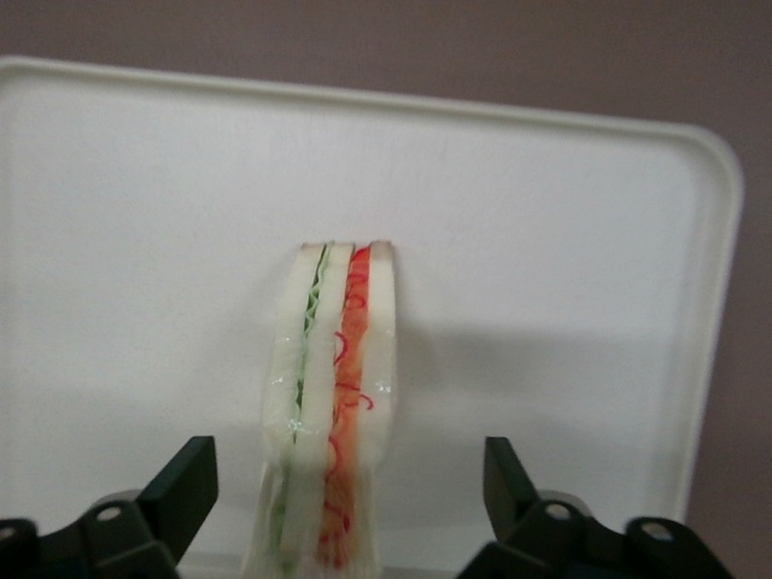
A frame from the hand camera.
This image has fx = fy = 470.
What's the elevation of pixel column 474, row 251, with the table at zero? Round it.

0 centimetres

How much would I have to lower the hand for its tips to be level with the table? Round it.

8 centimetres

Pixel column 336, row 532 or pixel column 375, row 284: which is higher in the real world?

pixel column 336, row 532

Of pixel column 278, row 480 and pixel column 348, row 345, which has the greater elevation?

pixel column 278, row 480

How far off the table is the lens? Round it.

24 centimetres

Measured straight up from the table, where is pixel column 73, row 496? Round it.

0 centimetres

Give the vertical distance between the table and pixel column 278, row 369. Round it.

6 centimetres

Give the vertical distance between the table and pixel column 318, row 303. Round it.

4 centimetres

